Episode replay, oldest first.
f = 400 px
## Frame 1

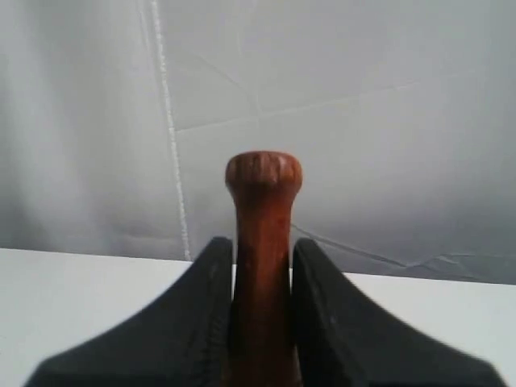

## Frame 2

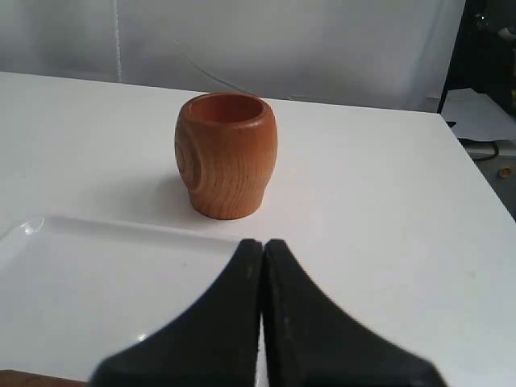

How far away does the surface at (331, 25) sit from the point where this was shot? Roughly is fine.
Around 726 millimetres
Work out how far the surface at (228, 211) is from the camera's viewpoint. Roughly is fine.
Around 406 millimetres
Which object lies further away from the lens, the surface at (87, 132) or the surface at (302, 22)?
The surface at (302, 22)
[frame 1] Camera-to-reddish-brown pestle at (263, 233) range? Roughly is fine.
Around 111 millimetres
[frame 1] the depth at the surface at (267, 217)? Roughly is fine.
Around 111 millimetres
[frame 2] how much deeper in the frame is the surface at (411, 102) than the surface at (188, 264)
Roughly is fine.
Around 421 millimetres
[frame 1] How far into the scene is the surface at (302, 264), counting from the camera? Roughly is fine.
Around 104 millimetres
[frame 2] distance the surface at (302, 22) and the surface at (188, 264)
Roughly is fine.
Around 536 millimetres
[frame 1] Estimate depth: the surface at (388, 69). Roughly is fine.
Around 434 millimetres
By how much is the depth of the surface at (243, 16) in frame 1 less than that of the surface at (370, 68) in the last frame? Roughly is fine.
313 millimetres
